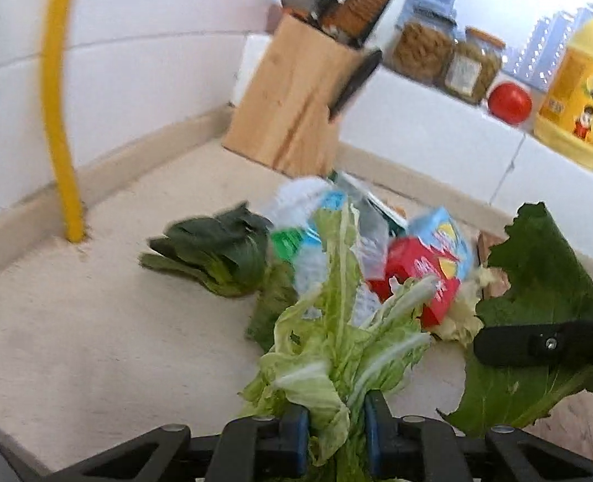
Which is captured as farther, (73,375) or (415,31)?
(415,31)

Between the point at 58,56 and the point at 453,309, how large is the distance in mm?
408

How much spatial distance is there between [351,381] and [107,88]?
1.253 ft

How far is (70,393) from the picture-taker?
0.746 feet

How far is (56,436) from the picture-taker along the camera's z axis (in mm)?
200

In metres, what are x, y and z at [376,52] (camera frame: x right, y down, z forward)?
(0.095, -0.242, 0.483)

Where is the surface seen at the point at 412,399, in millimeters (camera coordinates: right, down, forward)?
(89, 122, 295)

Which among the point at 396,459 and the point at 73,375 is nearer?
the point at 396,459

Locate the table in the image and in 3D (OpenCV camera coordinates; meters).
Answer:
(57, 338), at (-0.176, 0.063, 0.260)

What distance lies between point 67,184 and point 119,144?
0.120m

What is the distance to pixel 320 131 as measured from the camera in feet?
1.762

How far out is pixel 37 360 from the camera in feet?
0.783

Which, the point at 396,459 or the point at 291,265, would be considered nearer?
the point at 396,459

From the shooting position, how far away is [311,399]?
0.397 feet

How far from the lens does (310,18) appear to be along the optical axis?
0.491 metres

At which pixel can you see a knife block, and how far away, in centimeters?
(298, 95), 52.1 centimeters

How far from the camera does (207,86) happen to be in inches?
22.43

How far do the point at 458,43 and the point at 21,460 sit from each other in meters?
0.703

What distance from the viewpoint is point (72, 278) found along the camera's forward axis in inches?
12.32
